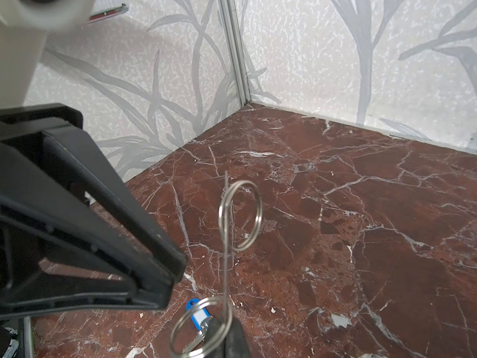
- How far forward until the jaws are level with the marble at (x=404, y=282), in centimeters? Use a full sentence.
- For the fingertips to be even with the marble at (x=404, y=282), the arm must advance 15.5 centimeters.
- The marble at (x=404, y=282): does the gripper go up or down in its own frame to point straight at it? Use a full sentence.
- In the gripper's own frame, pointing straight at the marble at (x=404, y=282) requires the gripper to move down.
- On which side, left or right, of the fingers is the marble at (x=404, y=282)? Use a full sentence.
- Horizontally, the marble at (x=404, y=282) is offset from the gripper to the right.
